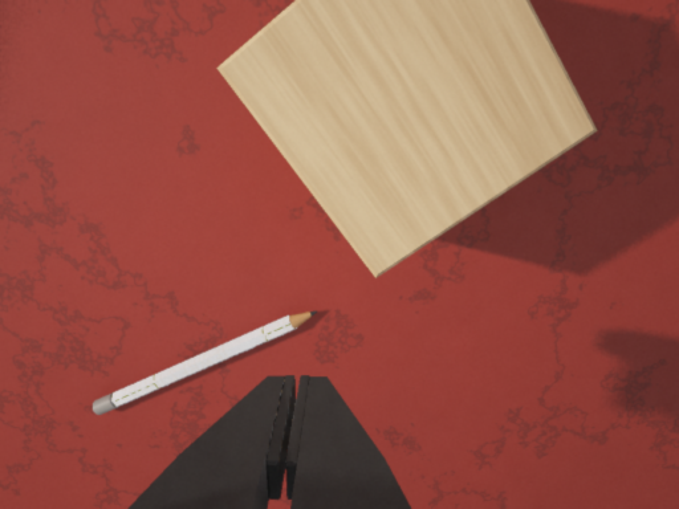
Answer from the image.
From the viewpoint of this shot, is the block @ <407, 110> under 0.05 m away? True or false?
False.
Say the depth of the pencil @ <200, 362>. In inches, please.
It's roughly 7.2 in from the lens.
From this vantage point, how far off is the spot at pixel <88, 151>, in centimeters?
Around 16.1 cm.
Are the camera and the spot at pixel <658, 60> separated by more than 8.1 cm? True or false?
True.
